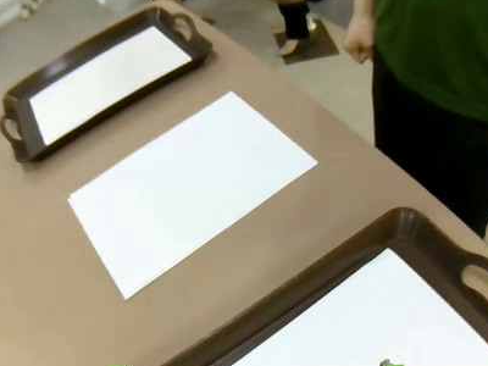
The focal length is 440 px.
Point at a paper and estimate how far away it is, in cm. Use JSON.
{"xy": [200, 176], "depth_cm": 58.5}
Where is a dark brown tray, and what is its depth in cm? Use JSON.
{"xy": [404, 231], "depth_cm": 46.8}
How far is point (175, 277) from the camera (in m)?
0.508
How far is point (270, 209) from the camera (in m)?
0.535
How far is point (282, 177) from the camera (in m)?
0.557
